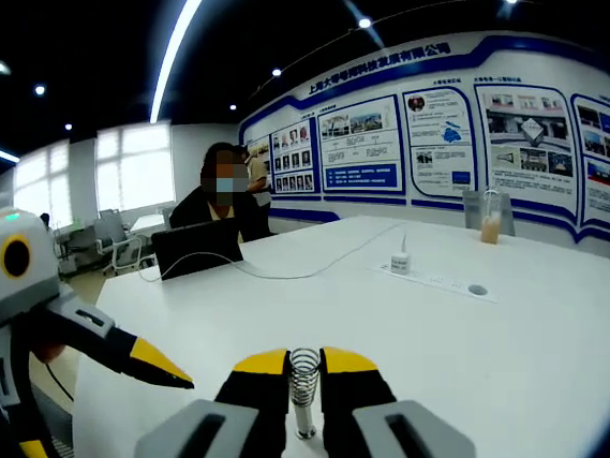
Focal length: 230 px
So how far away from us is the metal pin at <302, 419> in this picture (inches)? 4.6 in.
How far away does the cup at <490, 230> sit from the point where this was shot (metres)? 0.547 m.
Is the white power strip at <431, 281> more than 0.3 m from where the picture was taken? Yes.
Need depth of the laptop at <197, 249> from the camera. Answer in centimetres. 51.8 cm.
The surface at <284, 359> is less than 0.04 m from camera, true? No.
